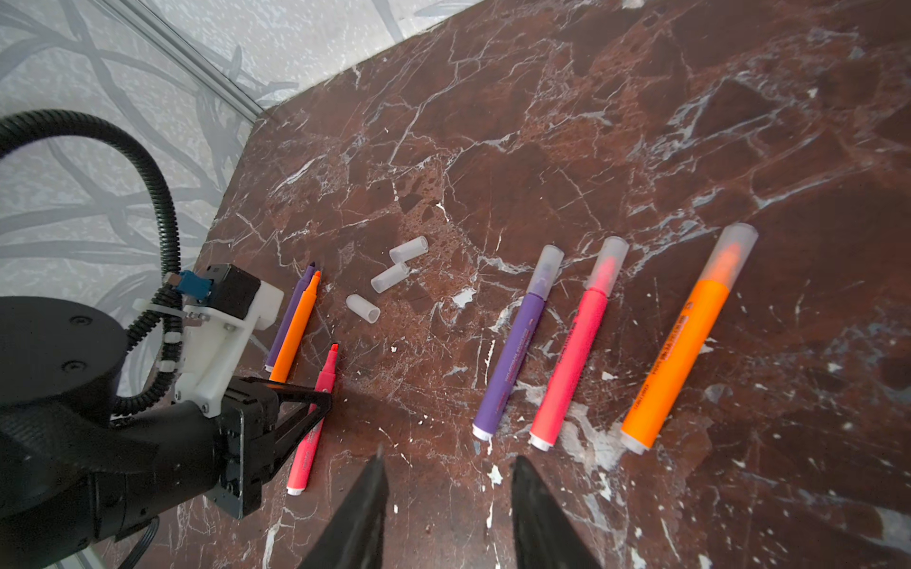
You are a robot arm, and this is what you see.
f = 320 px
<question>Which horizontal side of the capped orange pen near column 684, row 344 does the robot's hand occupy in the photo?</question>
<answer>left</answer>
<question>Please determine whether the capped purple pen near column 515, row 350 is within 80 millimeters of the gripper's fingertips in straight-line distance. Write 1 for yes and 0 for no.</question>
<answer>0</answer>
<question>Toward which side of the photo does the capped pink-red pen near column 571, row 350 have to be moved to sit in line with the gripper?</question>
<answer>left</answer>
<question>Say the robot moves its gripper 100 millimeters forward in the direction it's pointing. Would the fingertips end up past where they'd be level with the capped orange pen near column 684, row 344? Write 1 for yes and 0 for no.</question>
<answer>1</answer>
